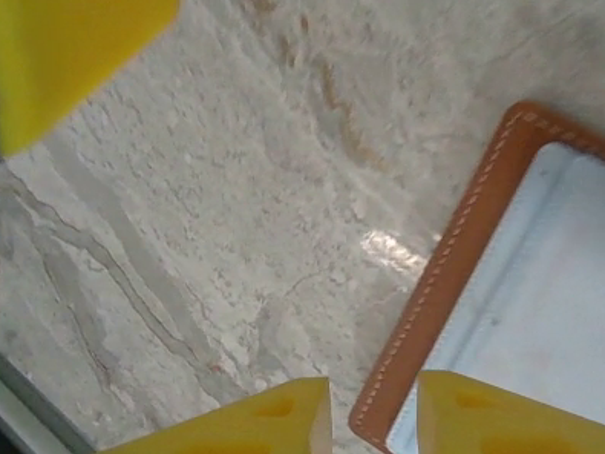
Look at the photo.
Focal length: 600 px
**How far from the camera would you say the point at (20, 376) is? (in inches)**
11.1

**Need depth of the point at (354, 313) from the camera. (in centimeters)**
17.4

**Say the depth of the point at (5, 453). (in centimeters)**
29.1

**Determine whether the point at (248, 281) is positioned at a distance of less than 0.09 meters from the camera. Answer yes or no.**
no

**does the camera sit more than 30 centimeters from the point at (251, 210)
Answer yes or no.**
no

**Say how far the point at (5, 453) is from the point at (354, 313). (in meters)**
0.203

